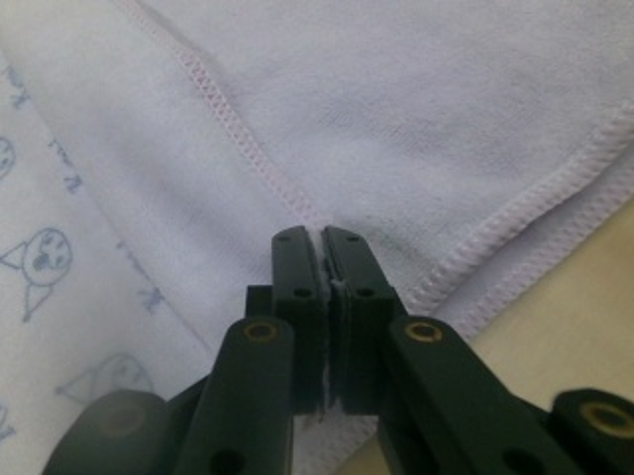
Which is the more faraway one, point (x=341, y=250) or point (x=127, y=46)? point (x=127, y=46)
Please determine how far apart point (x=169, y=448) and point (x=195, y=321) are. 0.06 metres
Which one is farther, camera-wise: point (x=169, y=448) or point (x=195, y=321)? point (x=195, y=321)
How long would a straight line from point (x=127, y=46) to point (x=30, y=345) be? 0.12 metres
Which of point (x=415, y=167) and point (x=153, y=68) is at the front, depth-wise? point (x=415, y=167)
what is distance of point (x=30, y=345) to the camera 0.13 metres
